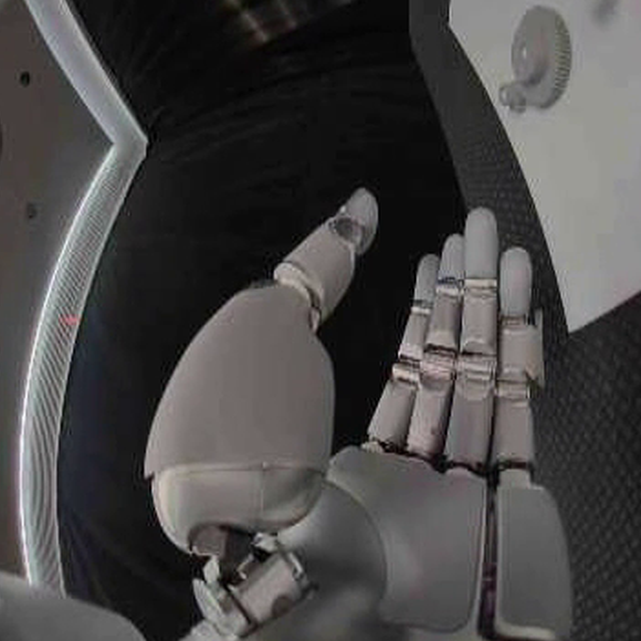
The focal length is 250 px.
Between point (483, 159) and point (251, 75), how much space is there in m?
1.614

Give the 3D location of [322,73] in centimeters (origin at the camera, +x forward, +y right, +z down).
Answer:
(109.8, -2.3, -107.1)

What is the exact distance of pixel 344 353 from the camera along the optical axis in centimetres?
61.5

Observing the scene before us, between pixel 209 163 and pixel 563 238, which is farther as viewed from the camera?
pixel 209 163

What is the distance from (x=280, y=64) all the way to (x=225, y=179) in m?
0.753

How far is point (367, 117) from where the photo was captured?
3.009 ft

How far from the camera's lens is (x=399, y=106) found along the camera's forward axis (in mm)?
891

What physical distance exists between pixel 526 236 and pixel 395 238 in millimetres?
576

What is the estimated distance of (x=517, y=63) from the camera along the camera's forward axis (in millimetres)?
97

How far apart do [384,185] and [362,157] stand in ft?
0.480

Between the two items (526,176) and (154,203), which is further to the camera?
(154,203)

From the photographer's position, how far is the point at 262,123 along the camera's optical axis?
3.604 feet

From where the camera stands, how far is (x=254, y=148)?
3.429ft

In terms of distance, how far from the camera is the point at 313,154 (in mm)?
929

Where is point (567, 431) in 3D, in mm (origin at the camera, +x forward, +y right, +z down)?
(122, 184, 72)

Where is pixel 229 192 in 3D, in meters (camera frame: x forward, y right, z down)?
(1.000, -0.408, -0.439)

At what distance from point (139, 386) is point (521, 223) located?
1.174m

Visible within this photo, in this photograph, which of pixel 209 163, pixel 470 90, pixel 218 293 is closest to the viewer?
pixel 470 90

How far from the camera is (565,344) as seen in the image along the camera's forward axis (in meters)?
0.126

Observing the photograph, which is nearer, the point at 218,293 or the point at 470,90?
the point at 470,90

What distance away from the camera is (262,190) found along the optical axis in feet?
3.097

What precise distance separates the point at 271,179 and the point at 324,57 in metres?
0.767

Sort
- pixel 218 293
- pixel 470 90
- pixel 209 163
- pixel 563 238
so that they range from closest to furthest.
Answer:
pixel 563 238 < pixel 470 90 < pixel 218 293 < pixel 209 163
